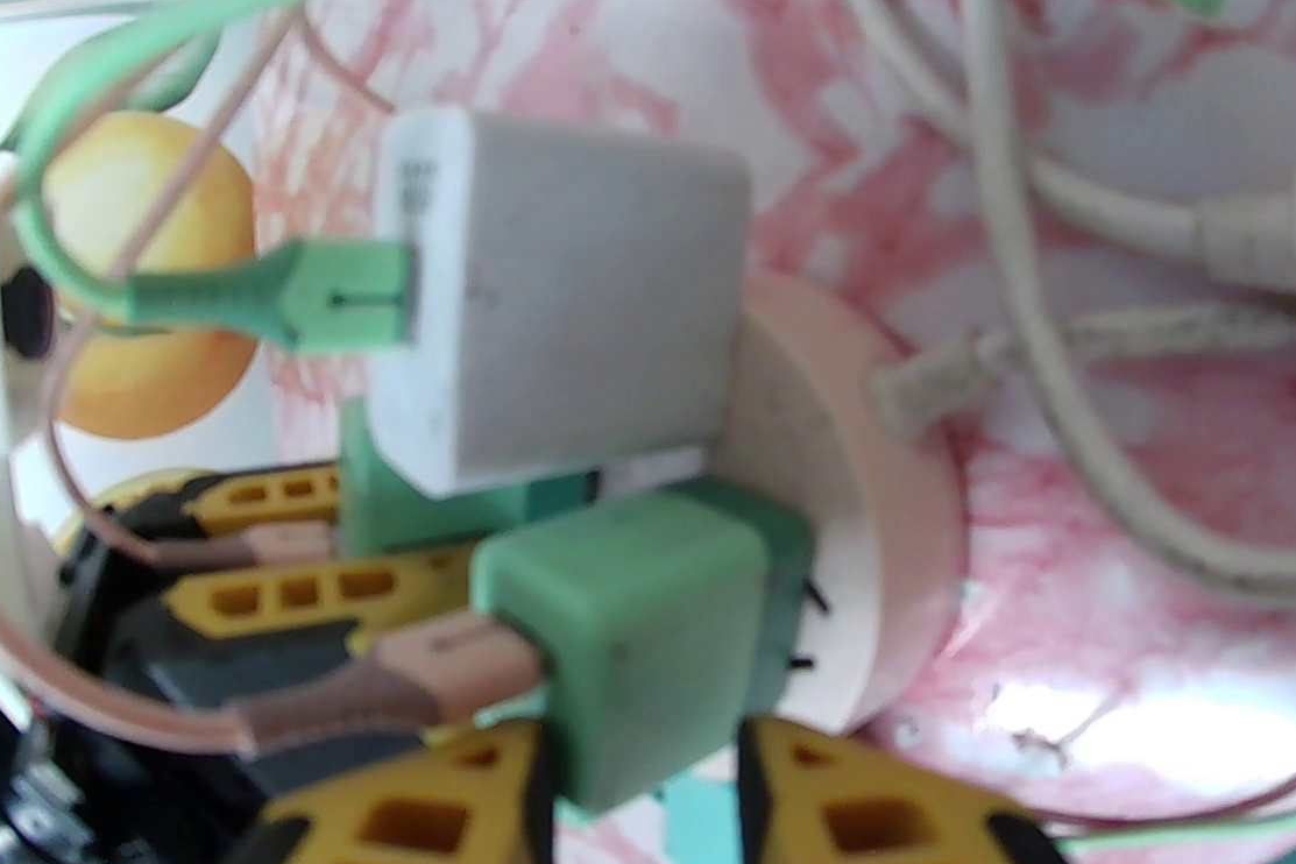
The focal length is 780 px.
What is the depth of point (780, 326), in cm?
12.0
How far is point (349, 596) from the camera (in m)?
0.122
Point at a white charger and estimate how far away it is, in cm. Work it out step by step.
Pixel: (576, 260)
Opposite edges: (541, 476), (568, 126)
Span in the image = √((568 − 541)² + (476 − 126)²) = 351 px
True span ≈ 4.9 cm
Distance from the camera = focal length × true span ÷ span in the image = 780 × 4.9 ÷ 351 = 10.9 cm
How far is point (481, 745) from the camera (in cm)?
7.8
